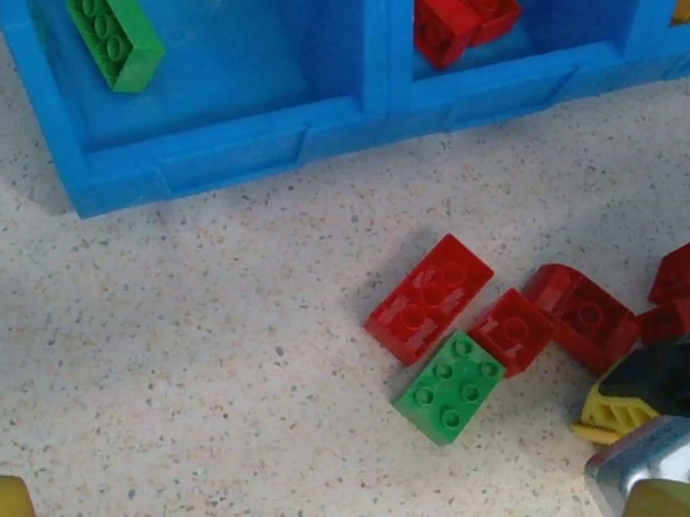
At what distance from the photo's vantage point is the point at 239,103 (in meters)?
0.341

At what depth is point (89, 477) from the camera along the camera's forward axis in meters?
0.258

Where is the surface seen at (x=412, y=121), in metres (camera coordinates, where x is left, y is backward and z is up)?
(-0.034, -0.312, 0.070)

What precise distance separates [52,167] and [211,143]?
102 millimetres

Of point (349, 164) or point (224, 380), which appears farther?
point (349, 164)

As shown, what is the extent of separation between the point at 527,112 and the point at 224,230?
188 mm

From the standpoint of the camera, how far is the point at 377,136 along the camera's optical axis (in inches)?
12.36

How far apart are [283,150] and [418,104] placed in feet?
0.230

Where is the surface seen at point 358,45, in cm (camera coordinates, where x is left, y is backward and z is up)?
(-0.6, -27.5, 9.6)

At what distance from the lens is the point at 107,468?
0.855 feet

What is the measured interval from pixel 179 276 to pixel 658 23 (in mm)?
285

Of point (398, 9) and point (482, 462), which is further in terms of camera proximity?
point (482, 462)

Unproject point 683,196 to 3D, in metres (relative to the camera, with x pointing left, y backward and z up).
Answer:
(-0.208, -0.377, 0.038)

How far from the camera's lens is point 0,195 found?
11.76 inches

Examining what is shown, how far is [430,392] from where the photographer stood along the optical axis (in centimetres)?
27.9

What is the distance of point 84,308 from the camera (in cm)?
28.6

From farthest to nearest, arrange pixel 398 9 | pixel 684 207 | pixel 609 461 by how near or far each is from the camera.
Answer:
pixel 684 207 → pixel 398 9 → pixel 609 461

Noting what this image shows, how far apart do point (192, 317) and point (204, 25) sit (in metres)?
0.180

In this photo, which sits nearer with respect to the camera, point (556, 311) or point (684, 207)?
point (556, 311)

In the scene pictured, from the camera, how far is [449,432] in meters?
0.276

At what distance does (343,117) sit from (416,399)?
138mm

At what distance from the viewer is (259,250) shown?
314 millimetres

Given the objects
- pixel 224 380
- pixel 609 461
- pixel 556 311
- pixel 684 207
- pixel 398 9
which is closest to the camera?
pixel 609 461
